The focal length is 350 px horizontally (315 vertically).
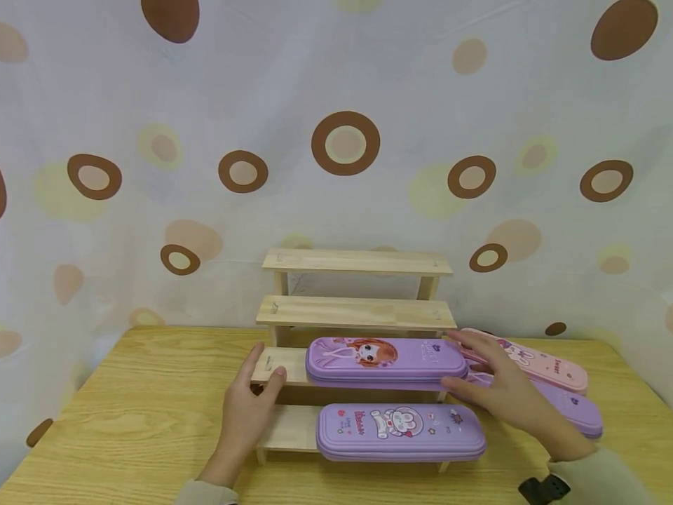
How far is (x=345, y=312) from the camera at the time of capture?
531mm

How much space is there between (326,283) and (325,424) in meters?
0.27

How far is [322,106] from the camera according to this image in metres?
0.48

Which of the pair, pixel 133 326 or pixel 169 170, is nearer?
pixel 169 170

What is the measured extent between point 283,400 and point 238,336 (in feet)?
0.76

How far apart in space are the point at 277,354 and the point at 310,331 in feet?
0.71

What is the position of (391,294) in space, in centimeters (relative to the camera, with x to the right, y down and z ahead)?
(10.2, 8.6, 64.5)

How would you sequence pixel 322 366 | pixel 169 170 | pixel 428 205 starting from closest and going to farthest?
pixel 322 366 → pixel 169 170 → pixel 428 205

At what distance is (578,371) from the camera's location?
58.9 cm

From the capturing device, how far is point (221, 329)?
0.73m

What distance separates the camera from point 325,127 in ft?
1.64

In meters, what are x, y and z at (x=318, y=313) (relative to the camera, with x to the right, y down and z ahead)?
(-0.028, 0.103, 0.531)

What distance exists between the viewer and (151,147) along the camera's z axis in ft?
1.62

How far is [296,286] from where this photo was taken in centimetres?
66.4

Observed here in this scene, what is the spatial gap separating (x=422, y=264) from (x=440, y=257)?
0.04m

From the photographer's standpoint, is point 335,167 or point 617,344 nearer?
point 335,167

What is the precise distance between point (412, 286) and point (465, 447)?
0.941 feet

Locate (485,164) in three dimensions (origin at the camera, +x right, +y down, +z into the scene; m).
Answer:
(0.226, -0.148, 0.532)

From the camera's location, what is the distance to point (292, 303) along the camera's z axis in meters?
0.55

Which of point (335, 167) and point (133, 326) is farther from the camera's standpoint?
point (133, 326)

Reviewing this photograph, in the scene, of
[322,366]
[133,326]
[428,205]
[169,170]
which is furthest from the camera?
[133,326]

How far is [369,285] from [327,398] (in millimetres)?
224

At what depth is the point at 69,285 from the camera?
0.55 meters
